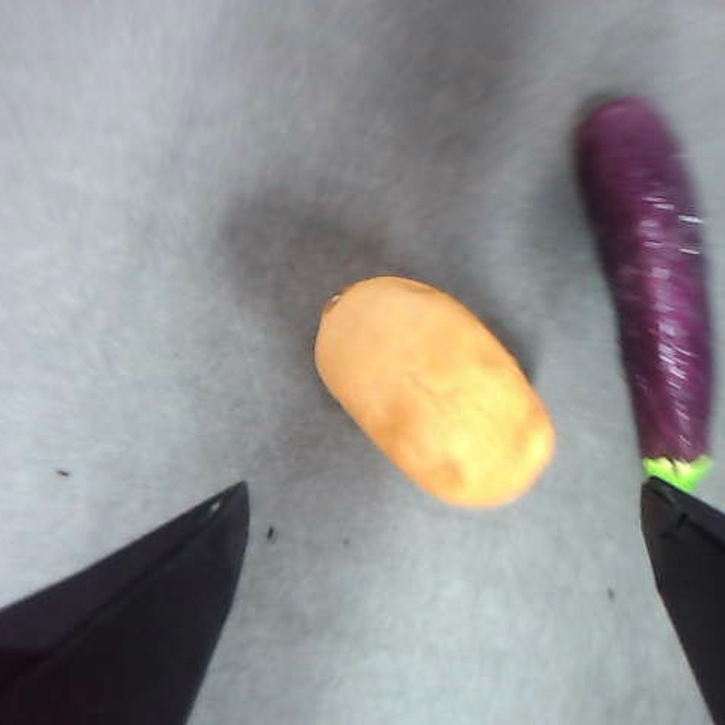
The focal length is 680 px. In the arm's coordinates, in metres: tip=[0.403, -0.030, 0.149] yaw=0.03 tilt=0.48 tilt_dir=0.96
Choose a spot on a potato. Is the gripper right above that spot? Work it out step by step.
Potato: at (434, 388)
Where the gripper would land: (344, 440)
Offset right in the image ≈ 0.021 m
Offset up in the image ≈ 0.020 m
Image right, in the arm's axes = (cos(yaw), sin(yaw)) = (cos(0.03), sin(0.03)) = (1.000, 0.030)
Image up, in the arm's axes = (-sin(yaw), cos(yaw)) = (-0.030, 1.000)
Move = offset right × image right + offset up × image up = 0.021 × (1.000, 0.030) + 0.020 × (-0.030, 1.000) = (0.020, 0.021) m
Target = tip + move = (0.403, -0.030) + (0.020, 0.021) = (0.423, -0.009) m
Distance to move = √(0.020² + 0.021²) = 0.029 m
Lined up (within 0.02 m)? 0.029 ≥ 0.02, so no
